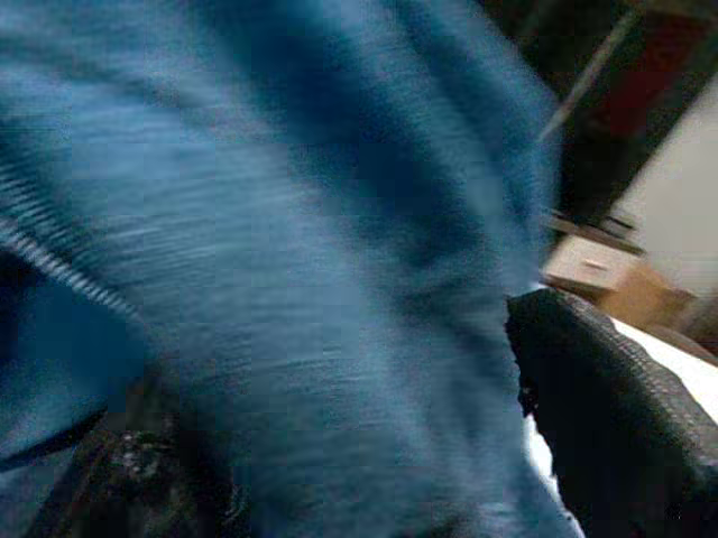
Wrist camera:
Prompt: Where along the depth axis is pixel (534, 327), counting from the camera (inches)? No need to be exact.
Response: 4

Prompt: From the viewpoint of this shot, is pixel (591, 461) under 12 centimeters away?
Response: Yes.

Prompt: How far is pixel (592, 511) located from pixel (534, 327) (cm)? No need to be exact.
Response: 3

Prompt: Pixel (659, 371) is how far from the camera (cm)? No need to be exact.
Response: 7

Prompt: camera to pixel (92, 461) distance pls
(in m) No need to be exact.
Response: 0.06

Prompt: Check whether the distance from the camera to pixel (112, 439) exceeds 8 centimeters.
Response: No.

